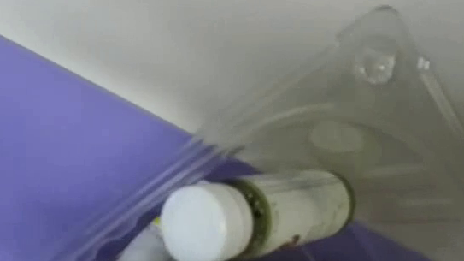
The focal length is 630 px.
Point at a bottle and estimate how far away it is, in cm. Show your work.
Pixel: (237, 219)
Edge pixels: (250, 176), (265, 254)
Span in pixels = √((265 − 250)² + (254 − 176)²) = 79 px
True span ≈ 2.1 cm
Distance = focal length × true span / span in pixels = 630 × 2.1 / 79 = 16.7 cm
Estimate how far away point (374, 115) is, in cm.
23.6
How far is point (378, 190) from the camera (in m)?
0.24
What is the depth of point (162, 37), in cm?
21.7
